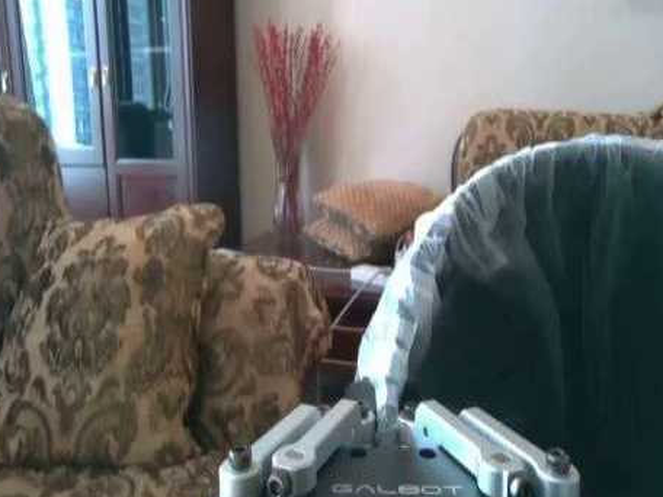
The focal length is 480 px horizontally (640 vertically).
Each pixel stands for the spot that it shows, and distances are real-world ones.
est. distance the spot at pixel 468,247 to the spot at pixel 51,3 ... 2.6 meters
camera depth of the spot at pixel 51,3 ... 2.3 meters
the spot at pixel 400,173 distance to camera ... 2.3 meters
